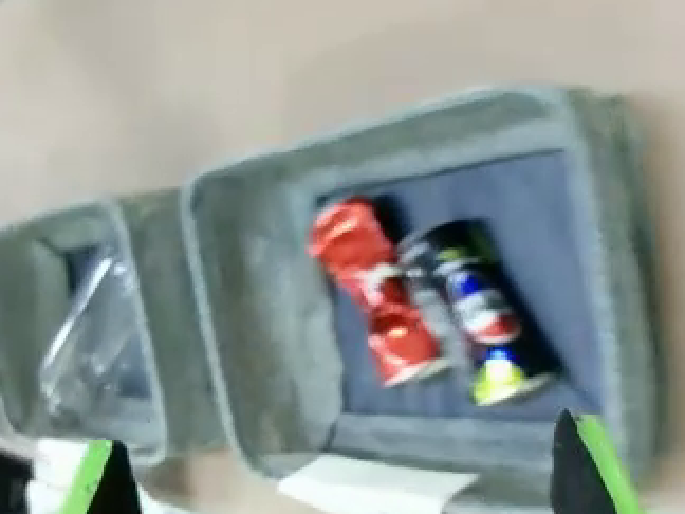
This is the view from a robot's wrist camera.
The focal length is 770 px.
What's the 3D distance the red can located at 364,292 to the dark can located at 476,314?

About 8.7 cm apart.

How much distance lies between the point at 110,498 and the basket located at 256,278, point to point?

Around 44.4 cm, point to point.

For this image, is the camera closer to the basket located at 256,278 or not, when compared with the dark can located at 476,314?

No.

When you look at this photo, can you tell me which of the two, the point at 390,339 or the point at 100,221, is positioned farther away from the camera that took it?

Probably the point at 100,221.

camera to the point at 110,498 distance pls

Depth: 12.4 cm.

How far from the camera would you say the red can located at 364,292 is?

I'd estimate 50.6 cm.

